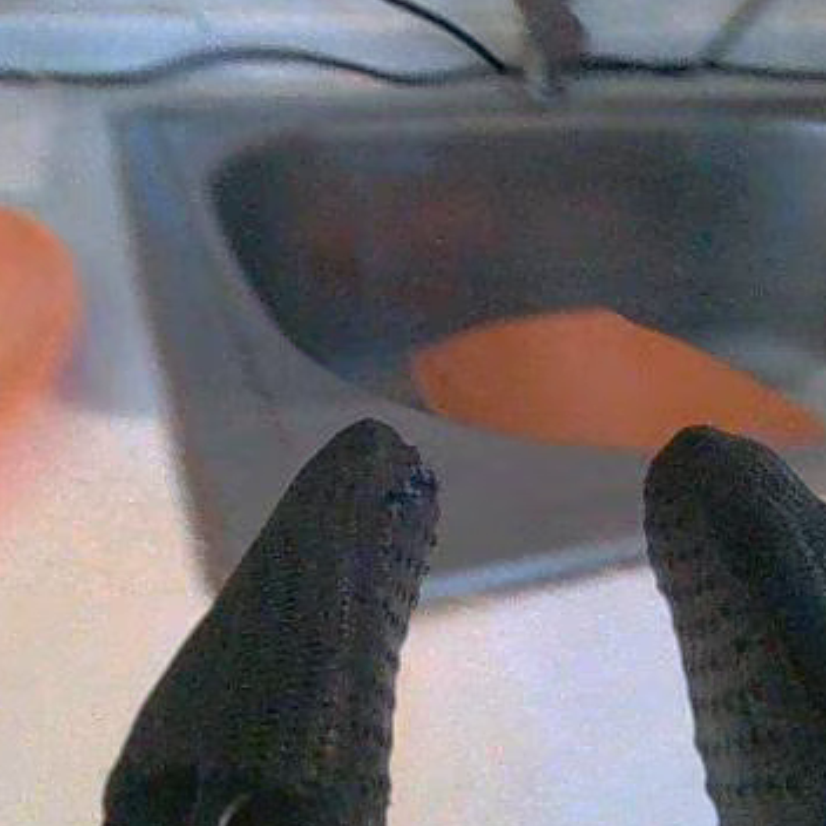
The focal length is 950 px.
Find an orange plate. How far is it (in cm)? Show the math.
Pixel: (597, 378)
Endpoints: (414, 359), (783, 396)
Span in pixels = √((783 − 414)² + (396 − 359)²) = 371 px
Real span ≈ 19.7 cm
Depth = focal length × real span ÷ span in pixels = 950 × 19.7 ÷ 371 = 50.4 cm
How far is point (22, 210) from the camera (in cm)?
36.7
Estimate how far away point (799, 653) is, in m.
0.067
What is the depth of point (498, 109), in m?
0.552
